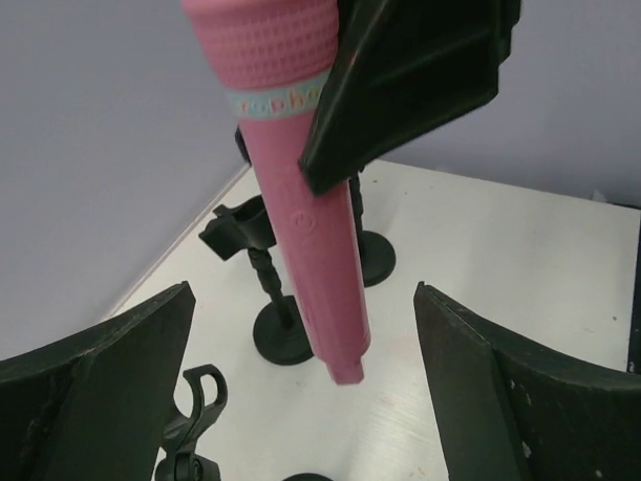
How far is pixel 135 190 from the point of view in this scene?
685 millimetres

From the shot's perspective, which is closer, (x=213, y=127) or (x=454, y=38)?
(x=454, y=38)

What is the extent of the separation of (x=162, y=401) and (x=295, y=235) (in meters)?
0.072

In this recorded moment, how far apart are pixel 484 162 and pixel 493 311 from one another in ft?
1.069

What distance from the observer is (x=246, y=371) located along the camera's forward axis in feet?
1.863

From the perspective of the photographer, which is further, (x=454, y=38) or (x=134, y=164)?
(x=134, y=164)

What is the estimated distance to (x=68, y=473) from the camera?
0.077 meters

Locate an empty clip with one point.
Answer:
(196, 400)

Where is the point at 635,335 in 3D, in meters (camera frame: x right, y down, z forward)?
(0.399, 0.121, 0.513)

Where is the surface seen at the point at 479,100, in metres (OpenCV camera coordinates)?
(0.058, -0.051, 0.149)

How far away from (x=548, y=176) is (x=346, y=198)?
2.306 ft

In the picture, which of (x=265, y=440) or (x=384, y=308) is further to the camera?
(x=384, y=308)

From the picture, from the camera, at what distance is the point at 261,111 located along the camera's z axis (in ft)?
0.415

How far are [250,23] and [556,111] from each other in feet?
2.244

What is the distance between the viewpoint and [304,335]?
57.8cm

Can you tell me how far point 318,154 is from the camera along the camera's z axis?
130 mm

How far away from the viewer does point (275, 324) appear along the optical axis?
598mm

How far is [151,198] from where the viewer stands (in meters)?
0.719
